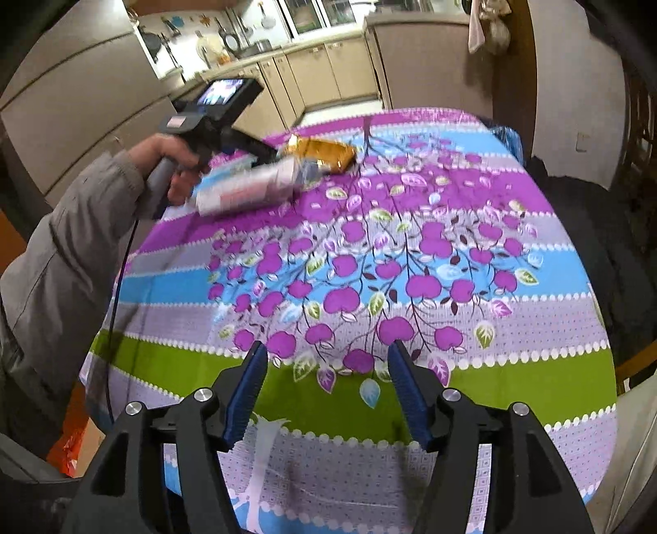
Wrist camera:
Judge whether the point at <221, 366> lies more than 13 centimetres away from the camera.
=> yes
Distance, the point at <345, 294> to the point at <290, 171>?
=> Approximately 15.3 centimetres.
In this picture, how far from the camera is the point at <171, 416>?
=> I'd estimate 6.8 centimetres.
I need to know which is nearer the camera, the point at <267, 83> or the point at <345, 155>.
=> Should be the point at <345, 155>.
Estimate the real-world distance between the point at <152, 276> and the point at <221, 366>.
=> About 20.6 centimetres.
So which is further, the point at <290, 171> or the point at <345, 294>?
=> I think the point at <290, 171>.
